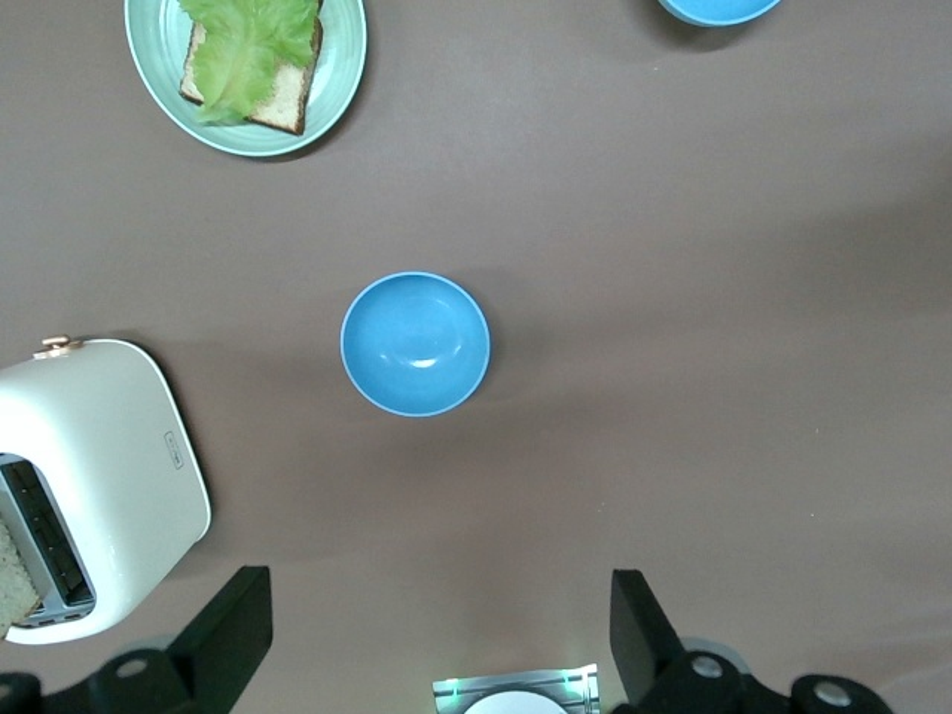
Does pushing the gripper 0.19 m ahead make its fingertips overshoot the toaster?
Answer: no
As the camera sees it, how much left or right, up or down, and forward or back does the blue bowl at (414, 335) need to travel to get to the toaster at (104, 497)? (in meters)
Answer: left 0.236 m / down 0.134 m / back 0.102 m
